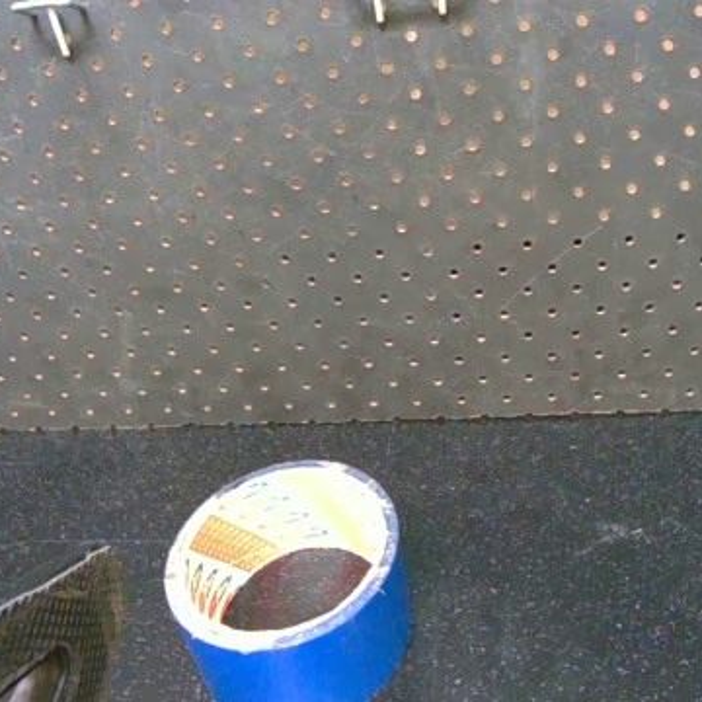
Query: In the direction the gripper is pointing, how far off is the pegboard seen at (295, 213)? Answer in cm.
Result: 25.6 centimeters
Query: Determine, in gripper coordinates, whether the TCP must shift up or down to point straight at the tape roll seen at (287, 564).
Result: down
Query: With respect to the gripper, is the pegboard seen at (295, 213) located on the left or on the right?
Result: left
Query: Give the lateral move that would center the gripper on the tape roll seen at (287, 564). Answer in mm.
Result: left: 64 millimeters
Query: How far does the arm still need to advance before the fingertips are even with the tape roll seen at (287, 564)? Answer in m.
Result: 0.138 meters
